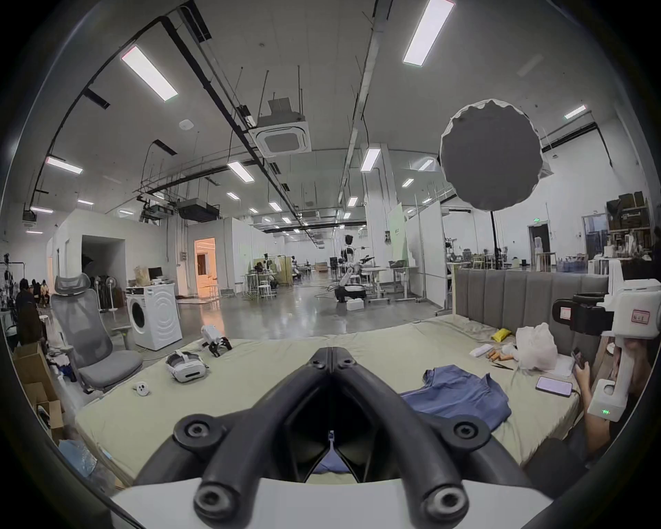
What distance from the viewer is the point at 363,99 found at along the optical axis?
3.038 metres

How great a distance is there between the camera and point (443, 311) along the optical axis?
105.83 inches

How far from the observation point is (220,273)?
6.685m

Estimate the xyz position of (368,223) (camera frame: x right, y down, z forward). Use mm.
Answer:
(1263, -1397, 6386)

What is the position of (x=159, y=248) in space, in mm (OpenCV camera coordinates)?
(-6525, -611, 5523)

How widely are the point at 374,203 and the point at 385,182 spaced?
2.858 feet

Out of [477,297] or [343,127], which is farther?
[343,127]

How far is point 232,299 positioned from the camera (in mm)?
5753

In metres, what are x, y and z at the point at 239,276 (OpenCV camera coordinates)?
(-3.433, 0.420, 6.845)

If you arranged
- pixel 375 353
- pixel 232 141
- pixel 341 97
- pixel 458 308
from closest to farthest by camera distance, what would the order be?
pixel 375 353, pixel 458 308, pixel 341 97, pixel 232 141

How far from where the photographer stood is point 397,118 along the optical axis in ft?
15.035

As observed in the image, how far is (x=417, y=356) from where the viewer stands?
821 millimetres

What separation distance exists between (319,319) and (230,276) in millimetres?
4848

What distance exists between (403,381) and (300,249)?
7305mm

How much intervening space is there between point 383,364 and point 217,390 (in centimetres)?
74.4

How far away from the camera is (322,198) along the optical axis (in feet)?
26.956

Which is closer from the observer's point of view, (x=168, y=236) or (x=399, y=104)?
(x=399, y=104)

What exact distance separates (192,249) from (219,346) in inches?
292.67

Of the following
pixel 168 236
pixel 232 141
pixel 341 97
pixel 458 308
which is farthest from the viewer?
pixel 168 236

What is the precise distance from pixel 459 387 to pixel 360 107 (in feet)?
15.646

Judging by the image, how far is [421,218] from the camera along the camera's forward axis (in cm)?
349.4

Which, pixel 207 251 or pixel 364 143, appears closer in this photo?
pixel 364 143

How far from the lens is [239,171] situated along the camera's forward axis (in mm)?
4181
